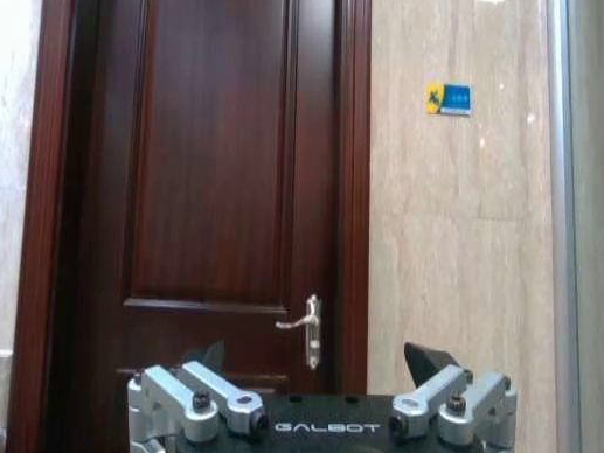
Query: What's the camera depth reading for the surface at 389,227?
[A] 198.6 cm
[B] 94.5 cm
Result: [B]
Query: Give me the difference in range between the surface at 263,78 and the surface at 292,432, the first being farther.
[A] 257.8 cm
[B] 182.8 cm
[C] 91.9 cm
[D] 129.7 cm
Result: [C]
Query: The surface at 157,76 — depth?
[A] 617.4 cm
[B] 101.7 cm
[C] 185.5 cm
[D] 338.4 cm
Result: [B]
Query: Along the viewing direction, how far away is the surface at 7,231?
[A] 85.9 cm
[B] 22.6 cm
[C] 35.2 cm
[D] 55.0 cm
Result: [A]
